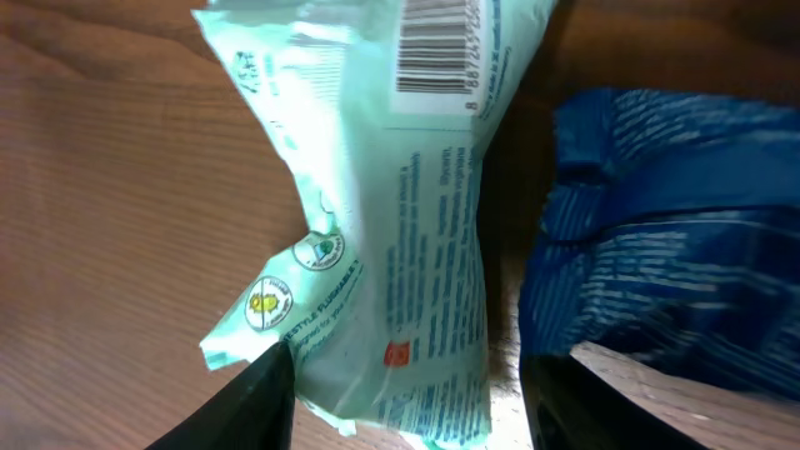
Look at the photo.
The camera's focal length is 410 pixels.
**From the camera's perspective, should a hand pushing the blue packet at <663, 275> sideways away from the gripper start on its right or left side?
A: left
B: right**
A

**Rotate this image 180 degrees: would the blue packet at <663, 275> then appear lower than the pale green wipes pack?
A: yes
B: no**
B

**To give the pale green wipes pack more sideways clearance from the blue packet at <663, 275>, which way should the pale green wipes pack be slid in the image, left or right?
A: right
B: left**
B

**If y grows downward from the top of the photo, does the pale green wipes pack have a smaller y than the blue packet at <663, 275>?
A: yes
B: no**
A

